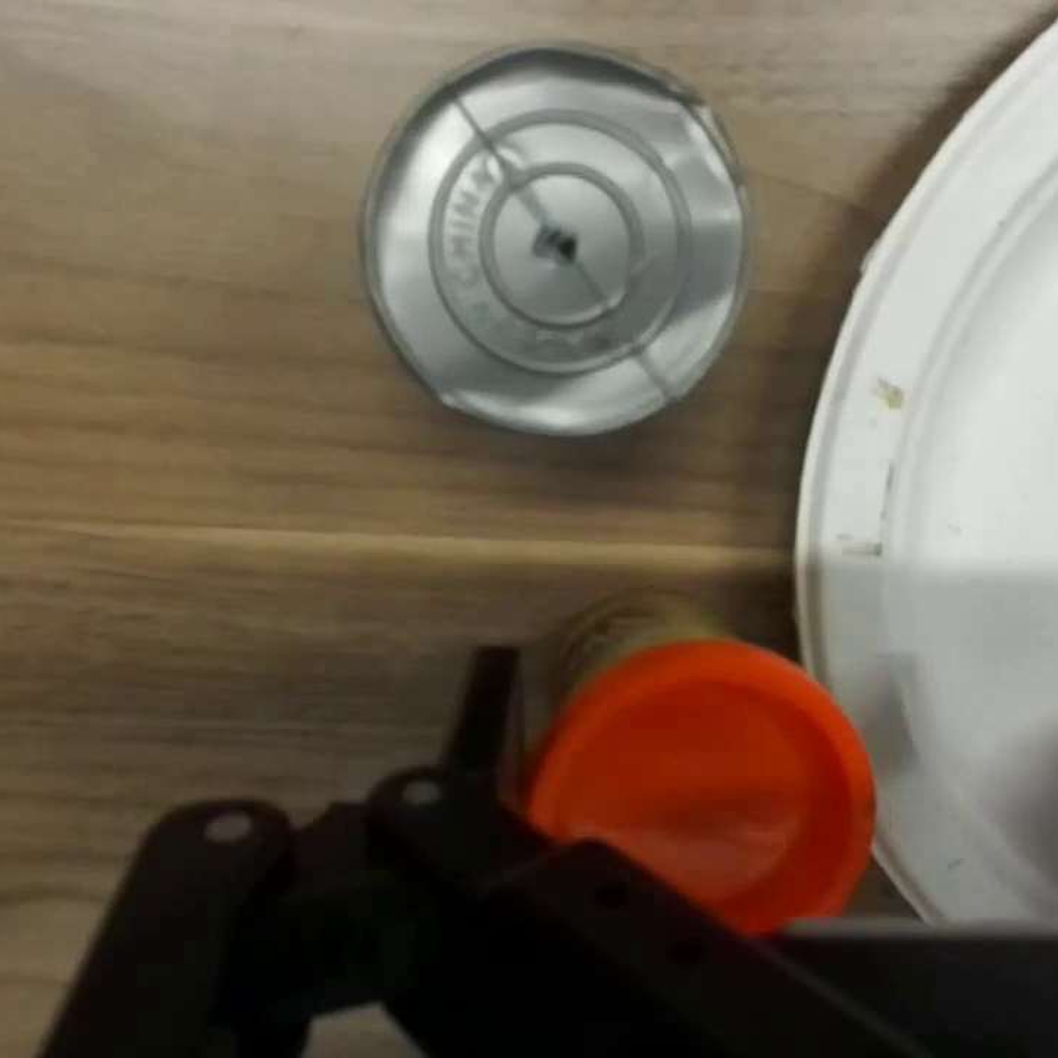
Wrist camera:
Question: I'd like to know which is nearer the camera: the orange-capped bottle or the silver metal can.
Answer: the silver metal can

